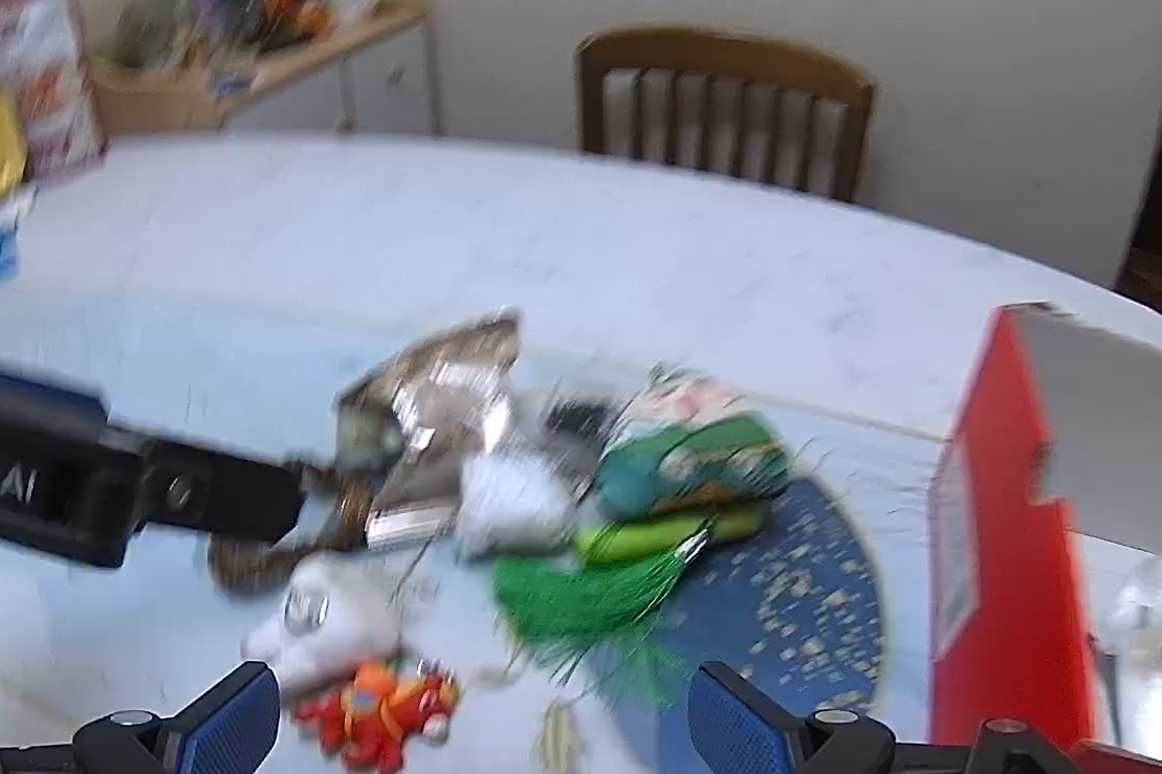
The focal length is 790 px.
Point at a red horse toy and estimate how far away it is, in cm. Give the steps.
Location: (367, 716)
Edge pixels: (325, 751), (450, 676)
Apparent span = sqrt((450 - 325)^2 + (751 - 676)^2) = 146 px
Real span ≈ 5.2 cm
Distance from the camera = focal length * real span / apparent span = 790 * 5.2 / 146 = 28.1 cm
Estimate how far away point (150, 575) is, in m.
0.324
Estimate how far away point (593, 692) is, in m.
0.275
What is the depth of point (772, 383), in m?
0.402
